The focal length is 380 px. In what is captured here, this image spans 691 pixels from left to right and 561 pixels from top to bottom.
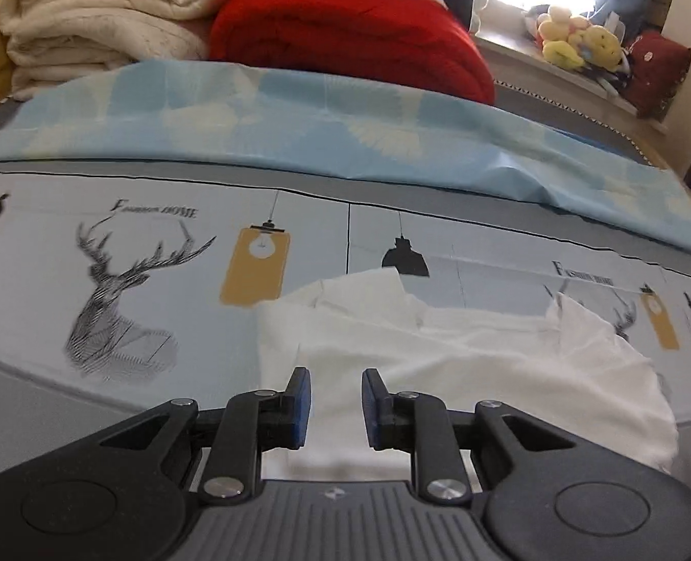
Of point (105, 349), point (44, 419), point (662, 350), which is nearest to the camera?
point (44, 419)

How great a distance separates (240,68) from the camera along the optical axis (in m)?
0.621

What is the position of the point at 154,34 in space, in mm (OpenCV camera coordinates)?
(-365, -477, 554)

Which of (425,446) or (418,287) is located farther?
(418,287)

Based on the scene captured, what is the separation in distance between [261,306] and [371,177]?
29.4 centimetres

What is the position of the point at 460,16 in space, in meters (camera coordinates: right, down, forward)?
(0.282, -0.643, 0.735)

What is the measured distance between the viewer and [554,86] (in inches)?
42.33

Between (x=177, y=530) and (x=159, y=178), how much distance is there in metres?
0.544

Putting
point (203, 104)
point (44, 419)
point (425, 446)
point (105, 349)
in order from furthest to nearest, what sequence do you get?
point (203, 104), point (105, 349), point (44, 419), point (425, 446)

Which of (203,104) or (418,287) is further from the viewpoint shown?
(203,104)

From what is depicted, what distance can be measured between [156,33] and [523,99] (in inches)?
42.37

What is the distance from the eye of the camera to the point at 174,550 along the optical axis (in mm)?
42

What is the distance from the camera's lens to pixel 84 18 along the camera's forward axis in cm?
49.5

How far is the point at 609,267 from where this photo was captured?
532mm

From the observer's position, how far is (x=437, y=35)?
58.3cm

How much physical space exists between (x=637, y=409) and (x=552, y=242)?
12.20 inches

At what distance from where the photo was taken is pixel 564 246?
54.3cm

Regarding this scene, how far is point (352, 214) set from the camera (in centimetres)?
50.4

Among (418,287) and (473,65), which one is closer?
(418,287)

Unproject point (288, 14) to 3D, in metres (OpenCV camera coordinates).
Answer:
(-0.098, -0.470, 0.549)

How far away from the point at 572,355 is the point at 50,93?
41.46 inches

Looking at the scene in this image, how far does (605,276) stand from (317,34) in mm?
645

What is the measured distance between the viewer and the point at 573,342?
1.352 feet
